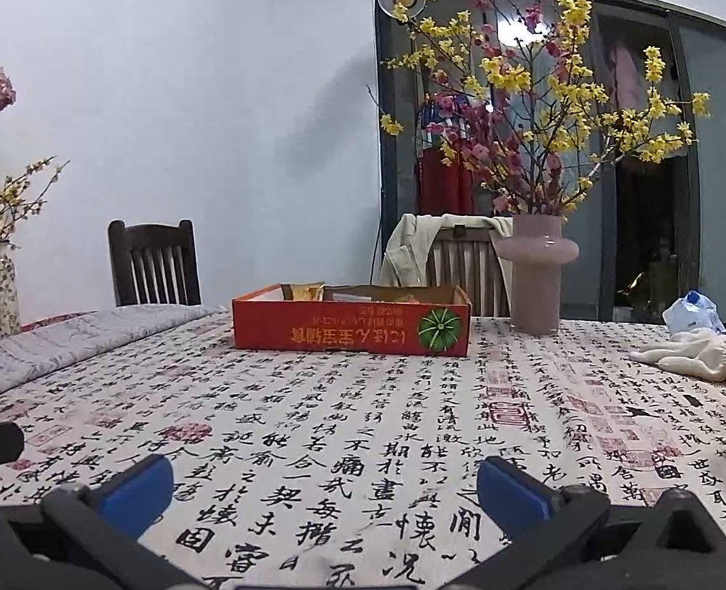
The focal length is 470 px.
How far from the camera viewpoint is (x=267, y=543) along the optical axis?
213mm

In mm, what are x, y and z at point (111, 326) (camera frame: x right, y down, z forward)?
(-436, 46, 730)

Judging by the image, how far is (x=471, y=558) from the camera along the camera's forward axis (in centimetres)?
20.1

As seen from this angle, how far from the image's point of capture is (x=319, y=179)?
7.102 ft

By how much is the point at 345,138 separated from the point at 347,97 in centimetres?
21.8

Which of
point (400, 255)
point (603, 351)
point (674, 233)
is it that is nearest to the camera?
point (603, 351)

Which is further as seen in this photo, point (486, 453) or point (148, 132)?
point (148, 132)

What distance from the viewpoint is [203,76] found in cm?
159.9

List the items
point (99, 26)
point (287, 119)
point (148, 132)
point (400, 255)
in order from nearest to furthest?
point (99, 26)
point (148, 132)
point (400, 255)
point (287, 119)

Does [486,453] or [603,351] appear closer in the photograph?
[486,453]

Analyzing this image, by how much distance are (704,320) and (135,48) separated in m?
1.556

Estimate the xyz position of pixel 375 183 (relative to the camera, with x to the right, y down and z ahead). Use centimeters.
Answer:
(6.3, -52.5, 216.6)

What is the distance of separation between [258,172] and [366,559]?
6.988 feet

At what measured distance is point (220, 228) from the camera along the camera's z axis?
1.777 meters

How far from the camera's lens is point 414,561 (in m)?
0.200

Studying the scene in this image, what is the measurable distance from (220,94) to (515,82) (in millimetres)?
1552

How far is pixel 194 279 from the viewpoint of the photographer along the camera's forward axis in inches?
58.31

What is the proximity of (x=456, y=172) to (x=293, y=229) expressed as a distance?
856 millimetres

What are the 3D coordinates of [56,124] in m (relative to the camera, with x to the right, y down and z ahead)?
(-0.710, -0.430, 0.889)

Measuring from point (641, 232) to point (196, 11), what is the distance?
8.504 ft

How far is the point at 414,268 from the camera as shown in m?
1.514

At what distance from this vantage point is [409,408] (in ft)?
1.350

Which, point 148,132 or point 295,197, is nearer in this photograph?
point 148,132
